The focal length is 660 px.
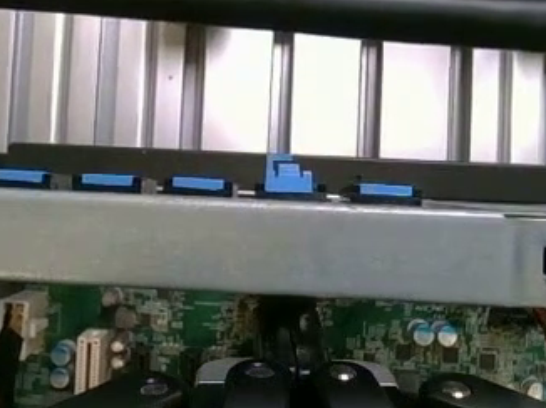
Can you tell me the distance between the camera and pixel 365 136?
0.29 m

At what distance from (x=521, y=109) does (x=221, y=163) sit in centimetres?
13.4

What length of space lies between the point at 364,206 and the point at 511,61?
20.1 centimetres

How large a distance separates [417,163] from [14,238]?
0.19 meters

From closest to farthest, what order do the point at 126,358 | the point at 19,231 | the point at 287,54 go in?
the point at 19,231 → the point at 126,358 → the point at 287,54

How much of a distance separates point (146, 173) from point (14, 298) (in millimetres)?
72

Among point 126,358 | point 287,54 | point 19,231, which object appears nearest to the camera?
point 19,231

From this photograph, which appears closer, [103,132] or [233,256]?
[233,256]

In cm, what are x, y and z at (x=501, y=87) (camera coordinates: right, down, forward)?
(10.0, -5.1, 29.2)

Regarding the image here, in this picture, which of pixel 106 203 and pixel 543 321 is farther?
pixel 543 321

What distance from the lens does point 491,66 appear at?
0.958 ft

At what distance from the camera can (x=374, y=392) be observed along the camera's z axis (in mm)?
110

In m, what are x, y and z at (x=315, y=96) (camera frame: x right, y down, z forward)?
(0.019, -0.048, 0.290)

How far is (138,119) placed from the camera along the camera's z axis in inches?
11.34

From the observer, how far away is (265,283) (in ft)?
0.40

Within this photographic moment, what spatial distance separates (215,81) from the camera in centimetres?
28.9

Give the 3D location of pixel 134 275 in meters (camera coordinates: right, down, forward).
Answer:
(-0.025, 0.013, 0.121)

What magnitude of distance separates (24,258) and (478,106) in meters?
0.23

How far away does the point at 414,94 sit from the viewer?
29.2 centimetres

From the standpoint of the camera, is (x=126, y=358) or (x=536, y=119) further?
(x=536, y=119)

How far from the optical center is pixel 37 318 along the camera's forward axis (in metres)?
0.27

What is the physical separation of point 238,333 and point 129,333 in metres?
0.04

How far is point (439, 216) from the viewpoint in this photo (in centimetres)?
12.1
